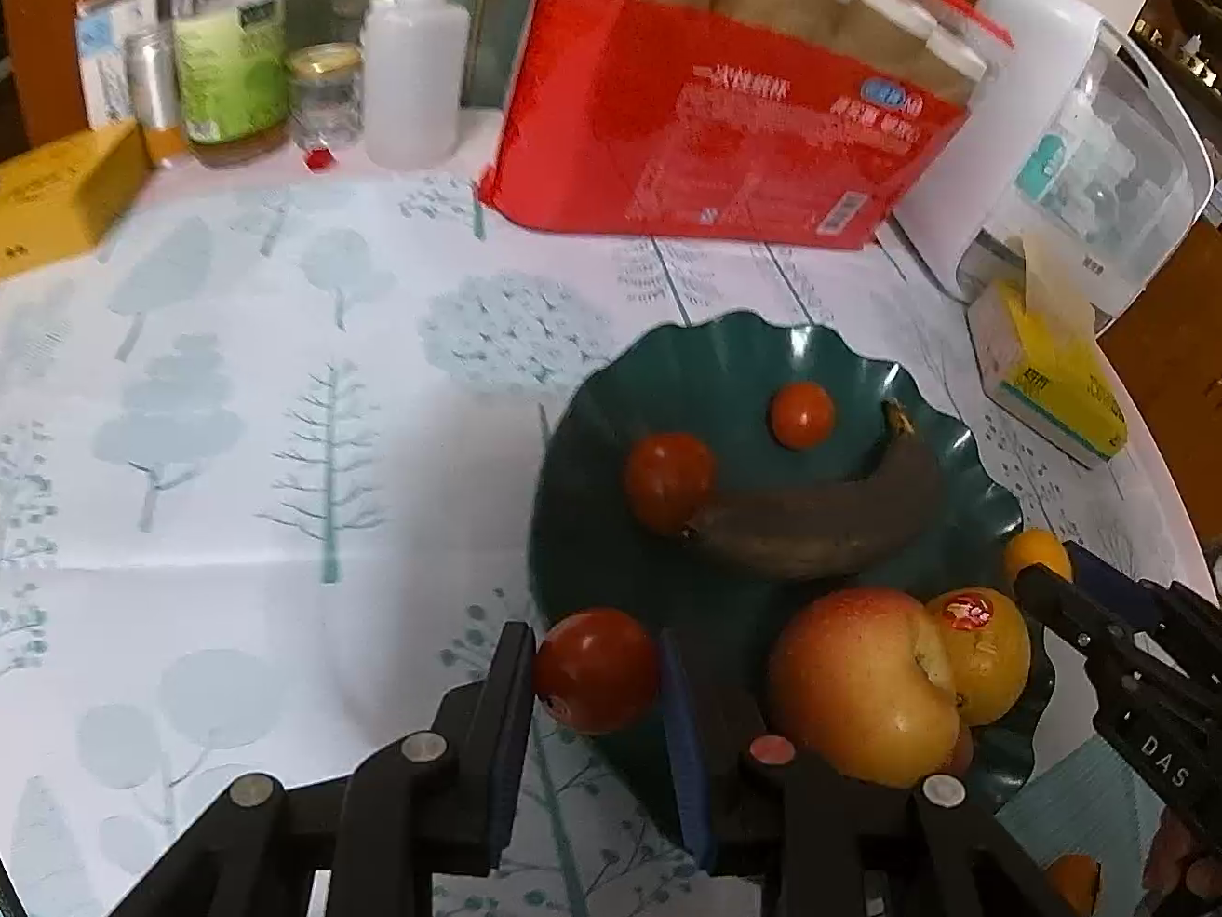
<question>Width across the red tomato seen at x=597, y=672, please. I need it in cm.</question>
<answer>2.6 centimeters wide.</answer>
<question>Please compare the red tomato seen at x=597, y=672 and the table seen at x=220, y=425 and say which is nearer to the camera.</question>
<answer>It's the red tomato.</answer>
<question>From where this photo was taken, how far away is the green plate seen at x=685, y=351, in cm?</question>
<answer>Somewhere near 22.8 centimeters.</answer>
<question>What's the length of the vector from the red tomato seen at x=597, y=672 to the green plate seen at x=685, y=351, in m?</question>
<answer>~0.157 meters</answer>
